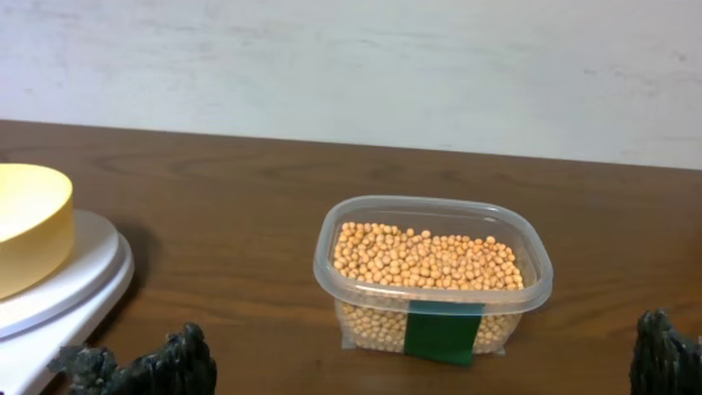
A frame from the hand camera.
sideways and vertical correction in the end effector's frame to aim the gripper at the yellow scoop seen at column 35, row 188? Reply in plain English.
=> It's 0.276 metres left and 0.037 metres down.
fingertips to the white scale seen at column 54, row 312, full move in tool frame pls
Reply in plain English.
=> Shift 0.229 metres left, 0.094 metres down and 0.143 metres forward.
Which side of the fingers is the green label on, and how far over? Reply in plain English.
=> It comes to 0.016 metres right.
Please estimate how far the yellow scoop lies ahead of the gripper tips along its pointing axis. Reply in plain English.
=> Roughly 0.212 metres.
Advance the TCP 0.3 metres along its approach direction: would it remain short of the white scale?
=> no
